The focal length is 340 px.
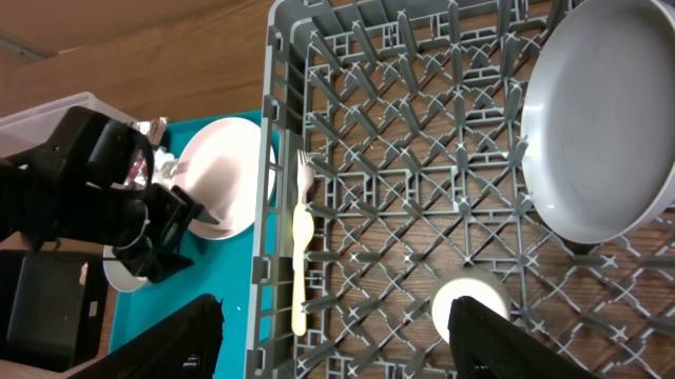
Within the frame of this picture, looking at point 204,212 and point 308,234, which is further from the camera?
point 204,212

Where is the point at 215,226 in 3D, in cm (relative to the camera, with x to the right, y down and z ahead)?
(-17.7, 5.9, 51.0)

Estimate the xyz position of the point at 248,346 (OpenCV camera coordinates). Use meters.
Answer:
(-0.088, 0.164, 0.349)

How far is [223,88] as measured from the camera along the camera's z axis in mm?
575

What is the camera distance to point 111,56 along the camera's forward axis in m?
0.712

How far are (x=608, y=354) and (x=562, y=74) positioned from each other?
0.260m

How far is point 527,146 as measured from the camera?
0.338 meters

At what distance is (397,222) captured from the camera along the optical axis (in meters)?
0.411

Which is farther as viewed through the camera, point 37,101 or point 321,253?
point 37,101

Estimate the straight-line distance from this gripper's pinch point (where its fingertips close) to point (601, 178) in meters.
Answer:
0.264

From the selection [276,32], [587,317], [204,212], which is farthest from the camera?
[204,212]

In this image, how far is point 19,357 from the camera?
0.622 m

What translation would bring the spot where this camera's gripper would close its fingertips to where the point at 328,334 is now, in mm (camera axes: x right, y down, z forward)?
(-7, 143, 318)

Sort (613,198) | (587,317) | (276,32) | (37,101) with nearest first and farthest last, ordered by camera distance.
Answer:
(613,198) < (587,317) < (276,32) < (37,101)

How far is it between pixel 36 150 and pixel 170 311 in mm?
304

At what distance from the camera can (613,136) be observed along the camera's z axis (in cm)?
24.6

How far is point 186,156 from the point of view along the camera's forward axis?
1.783 ft

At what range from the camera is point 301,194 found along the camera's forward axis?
0.438m

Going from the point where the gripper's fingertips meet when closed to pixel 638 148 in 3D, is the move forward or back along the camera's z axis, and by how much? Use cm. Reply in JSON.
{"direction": "forward", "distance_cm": 12.4}

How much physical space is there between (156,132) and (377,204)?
398 millimetres

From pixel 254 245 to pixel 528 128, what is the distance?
30.6 centimetres

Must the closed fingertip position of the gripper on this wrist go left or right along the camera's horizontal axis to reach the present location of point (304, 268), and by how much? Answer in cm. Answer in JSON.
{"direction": "left", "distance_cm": 3.6}

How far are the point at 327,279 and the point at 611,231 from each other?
28.8 centimetres

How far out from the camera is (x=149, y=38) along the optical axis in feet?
2.224

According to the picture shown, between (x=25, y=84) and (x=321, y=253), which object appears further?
(x=25, y=84)

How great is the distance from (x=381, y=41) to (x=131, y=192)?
1.216 feet

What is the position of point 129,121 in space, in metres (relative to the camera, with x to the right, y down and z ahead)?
(-0.370, -0.119, 0.613)
